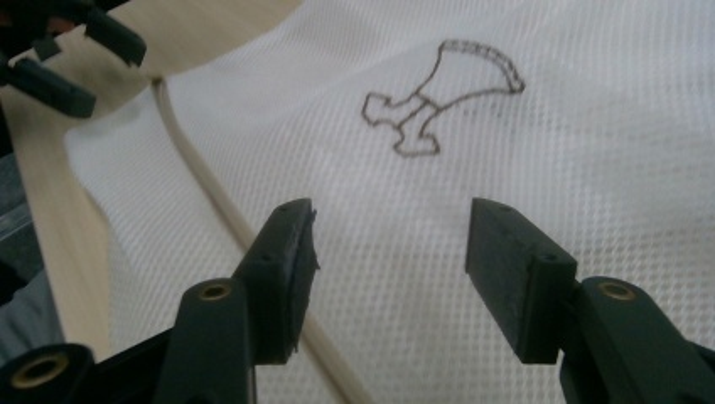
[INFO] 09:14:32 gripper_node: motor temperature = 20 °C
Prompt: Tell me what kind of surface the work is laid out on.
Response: It is laid out on a light wood-coloured tabletop.

Prompt: Which is more close to camera, the point seen at (209, 192) or the surface at (427, 374)?
Response: the surface at (427, 374)

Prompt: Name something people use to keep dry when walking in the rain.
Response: A raincoat

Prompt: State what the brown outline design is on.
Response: The brown outline design is on the white textured fabric.

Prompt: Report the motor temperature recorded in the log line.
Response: 20 °C

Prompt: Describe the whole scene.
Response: A white, grid-textured fabric is spread over a light wood-coloured surface, with a brown outline design and a long beige strip on it. Two dark gripper fingers reach in from the bottom, and part of another dark gripper shows at the top left. Some dark and grey background is visible along the left edge.

